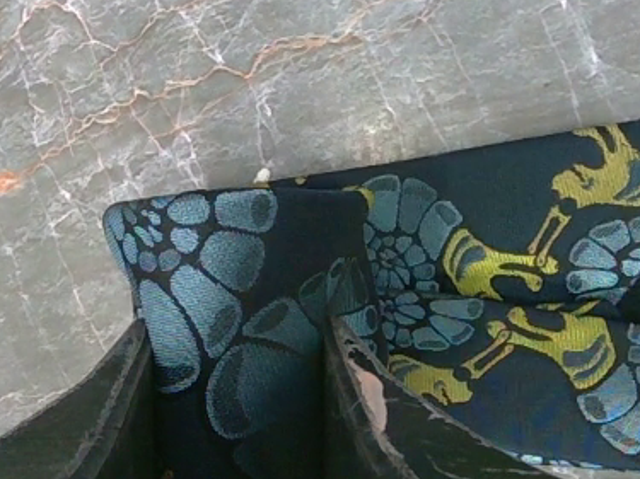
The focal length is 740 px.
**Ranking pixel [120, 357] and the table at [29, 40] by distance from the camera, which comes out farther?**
the table at [29, 40]

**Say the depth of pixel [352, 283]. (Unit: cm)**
13.3 centimetres

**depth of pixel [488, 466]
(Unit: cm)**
8.0 centimetres

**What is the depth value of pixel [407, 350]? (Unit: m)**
0.177 metres

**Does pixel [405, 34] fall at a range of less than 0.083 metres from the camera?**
no

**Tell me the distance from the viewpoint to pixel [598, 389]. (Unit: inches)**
6.3 inches

